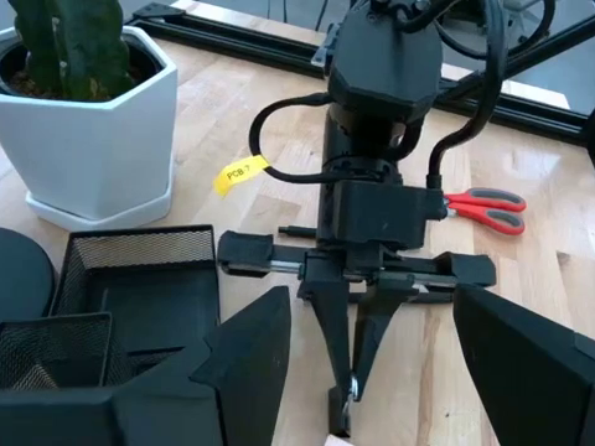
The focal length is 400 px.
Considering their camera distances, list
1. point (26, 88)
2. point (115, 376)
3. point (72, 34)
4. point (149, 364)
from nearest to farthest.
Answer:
point (115, 376)
point (149, 364)
point (72, 34)
point (26, 88)

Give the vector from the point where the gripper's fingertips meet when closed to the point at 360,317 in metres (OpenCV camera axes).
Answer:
(0.023, 0.044, 0.159)

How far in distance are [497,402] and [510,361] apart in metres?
0.012

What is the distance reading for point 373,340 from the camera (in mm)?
252

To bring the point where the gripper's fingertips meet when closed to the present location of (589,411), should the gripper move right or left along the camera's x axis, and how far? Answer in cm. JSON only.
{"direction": "right", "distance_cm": 2.2}

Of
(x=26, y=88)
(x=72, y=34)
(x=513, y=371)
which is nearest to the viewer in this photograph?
(x=513, y=371)

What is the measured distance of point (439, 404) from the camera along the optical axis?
292 millimetres

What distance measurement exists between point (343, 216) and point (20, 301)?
239 millimetres

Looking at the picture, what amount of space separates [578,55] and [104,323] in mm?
3627

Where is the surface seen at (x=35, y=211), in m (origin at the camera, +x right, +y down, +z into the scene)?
(-0.227, -0.010, 0.369)

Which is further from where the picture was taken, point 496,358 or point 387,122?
point 387,122

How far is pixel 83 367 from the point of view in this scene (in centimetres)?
24.9

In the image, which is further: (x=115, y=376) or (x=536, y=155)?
(x=536, y=155)

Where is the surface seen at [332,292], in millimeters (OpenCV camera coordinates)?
(22, 44, 249)

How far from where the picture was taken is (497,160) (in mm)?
523

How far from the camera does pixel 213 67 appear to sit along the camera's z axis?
616 mm

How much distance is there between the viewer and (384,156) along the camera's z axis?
261mm

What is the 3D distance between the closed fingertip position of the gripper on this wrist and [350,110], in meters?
0.147

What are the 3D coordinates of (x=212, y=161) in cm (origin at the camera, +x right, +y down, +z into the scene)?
(-9.4, -6.9, 46.3)

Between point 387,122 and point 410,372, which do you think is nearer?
point 387,122

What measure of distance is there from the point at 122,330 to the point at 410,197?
238 mm

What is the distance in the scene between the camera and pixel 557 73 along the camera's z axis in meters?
2.511

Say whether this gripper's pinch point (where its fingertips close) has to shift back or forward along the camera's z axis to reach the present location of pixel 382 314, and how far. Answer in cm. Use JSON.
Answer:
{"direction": "forward", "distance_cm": 14.4}

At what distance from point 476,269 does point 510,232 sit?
202 mm

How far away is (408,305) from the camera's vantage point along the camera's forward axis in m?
0.351

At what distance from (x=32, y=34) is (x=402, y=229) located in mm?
276

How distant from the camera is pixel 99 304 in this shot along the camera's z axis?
329 millimetres
